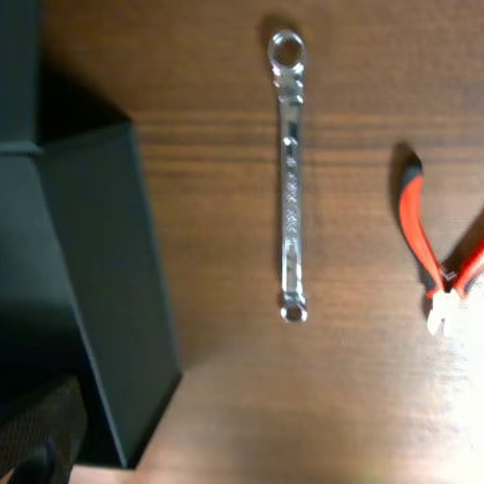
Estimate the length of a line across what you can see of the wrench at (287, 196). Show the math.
True span ≈ 16.5 cm
Edge pixels: (286, 30), (288, 320)
Apparent span = sqrt((288 - 286)^2 + (320 - 30)^2) = 290 px
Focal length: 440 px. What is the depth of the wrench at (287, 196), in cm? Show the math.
Depth = focal length * true span / apparent span = 440 * 16.5 / 290 = 25.0 cm
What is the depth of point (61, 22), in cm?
22.4
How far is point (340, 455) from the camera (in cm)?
33.1
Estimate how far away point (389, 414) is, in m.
0.308
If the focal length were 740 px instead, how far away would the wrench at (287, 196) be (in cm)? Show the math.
Depth = focal length * true span / apparent span = 740 * 16.5 / 290 = 42.1 cm
